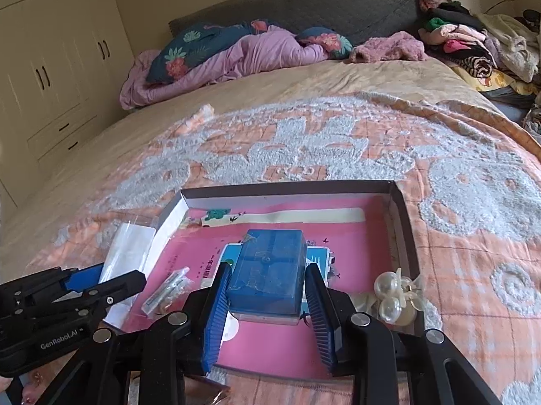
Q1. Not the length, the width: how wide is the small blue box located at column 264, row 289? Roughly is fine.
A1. around 31 millimeters

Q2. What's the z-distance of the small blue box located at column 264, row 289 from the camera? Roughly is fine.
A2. around 103 millimeters

